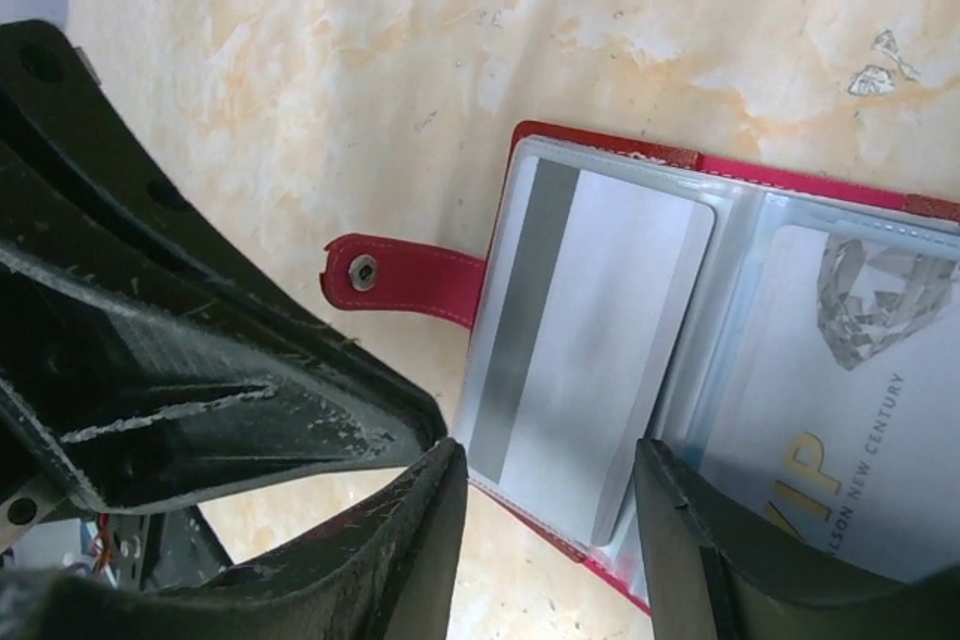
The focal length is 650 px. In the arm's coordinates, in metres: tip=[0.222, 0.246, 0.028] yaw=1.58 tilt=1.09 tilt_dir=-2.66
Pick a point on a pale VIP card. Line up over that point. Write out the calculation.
Pale VIP card: at (911, 351)
Going straight down, the gripper lands at: (589, 447)
Error right in the picture ≈ 0.073 m
Error up in the picture ≈ 0.021 m
Picture right, in the arm's axes = (cos(yaw), sin(yaw)) = (cos(1.58), sin(1.58)) = (-0.009, 1.000)
Picture up, in the arm's axes = (-sin(yaw), cos(yaw)) = (-1.000, -0.009)
Move = error right × picture right + error up × picture up = 0.073 × (-0.009, 1.000) + 0.021 × (-1.000, -0.009) = (-0.022, 0.073) m
New position = tip + move = (0.222, 0.246) + (-0.022, 0.073) = (0.200, 0.319) m
Distance to move = √((-0.022)² + 0.073²) = 0.076 m
Lined up before moving (within 0.02 m)? 0.076 ≥ 0.02, so no
